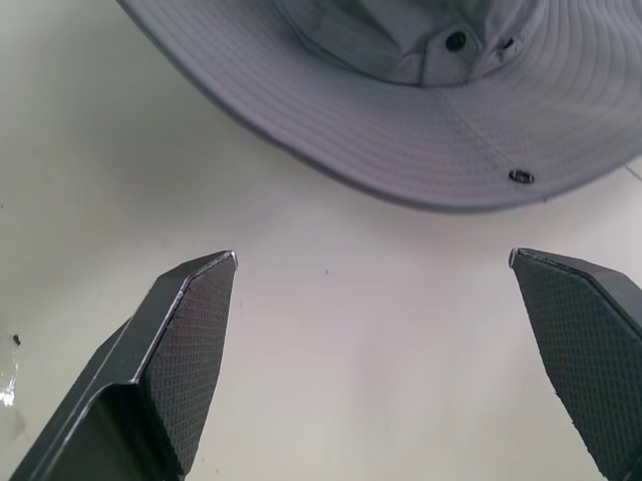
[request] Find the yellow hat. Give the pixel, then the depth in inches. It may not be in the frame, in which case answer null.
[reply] null
